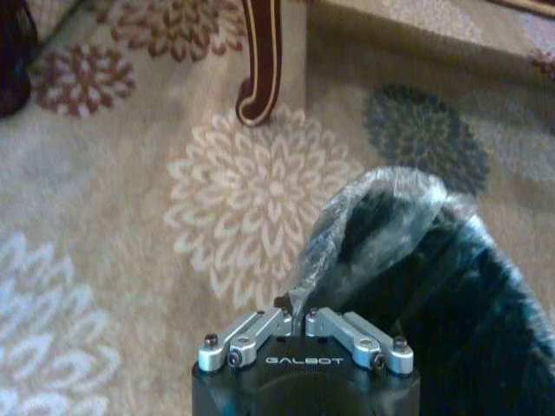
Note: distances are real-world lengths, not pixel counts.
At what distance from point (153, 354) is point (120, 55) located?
61.1 cm

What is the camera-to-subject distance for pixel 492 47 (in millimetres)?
1146

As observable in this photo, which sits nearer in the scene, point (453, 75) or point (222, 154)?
point (222, 154)

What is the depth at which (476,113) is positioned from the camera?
2.926ft

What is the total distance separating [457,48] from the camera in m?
1.086

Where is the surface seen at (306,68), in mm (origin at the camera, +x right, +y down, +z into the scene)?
(79, -324, 847)

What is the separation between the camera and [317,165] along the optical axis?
67.5 centimetres

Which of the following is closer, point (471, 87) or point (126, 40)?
point (126, 40)

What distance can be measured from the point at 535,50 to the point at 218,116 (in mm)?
1404

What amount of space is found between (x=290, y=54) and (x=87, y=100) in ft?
1.824

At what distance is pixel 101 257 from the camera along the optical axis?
48.0 cm

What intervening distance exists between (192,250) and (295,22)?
73.5 centimetres

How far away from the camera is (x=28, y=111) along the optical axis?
23.64 inches

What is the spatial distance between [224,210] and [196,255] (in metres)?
0.092

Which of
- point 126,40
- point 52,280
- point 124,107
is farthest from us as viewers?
point 126,40

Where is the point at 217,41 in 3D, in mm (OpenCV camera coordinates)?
(-190, -385, 845)

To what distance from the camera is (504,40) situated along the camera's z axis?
119.9cm

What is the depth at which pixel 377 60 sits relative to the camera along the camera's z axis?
0.939 metres

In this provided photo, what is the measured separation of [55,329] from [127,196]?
205mm

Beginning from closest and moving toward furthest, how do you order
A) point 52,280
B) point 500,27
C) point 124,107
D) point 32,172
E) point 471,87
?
point 52,280, point 32,172, point 124,107, point 471,87, point 500,27

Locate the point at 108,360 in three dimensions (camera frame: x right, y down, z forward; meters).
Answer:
(-0.253, 0.165, 0.411)

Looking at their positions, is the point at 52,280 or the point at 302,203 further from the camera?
the point at 302,203

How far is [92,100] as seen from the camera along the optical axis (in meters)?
0.648
